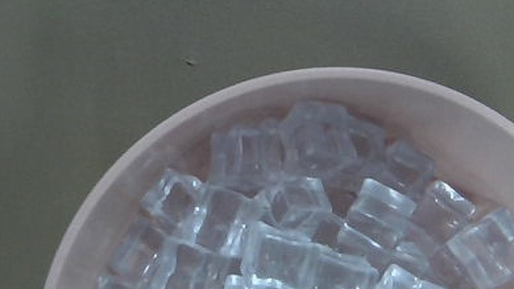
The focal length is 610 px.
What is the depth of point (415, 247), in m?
0.243
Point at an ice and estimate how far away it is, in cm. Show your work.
Pixel: (492, 251)
Edge pixels: (472, 225), (513, 278)
Size in the image = sqrt((513 - 472)**2 + (278 - 225)**2) = 67 px
Actual size ~ 2.6 cm
Distance = focal length * actual size / size in the image = 610 * 2.6 / 67 = 23.7 cm
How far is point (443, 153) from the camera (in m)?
0.244
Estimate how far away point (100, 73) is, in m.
0.293
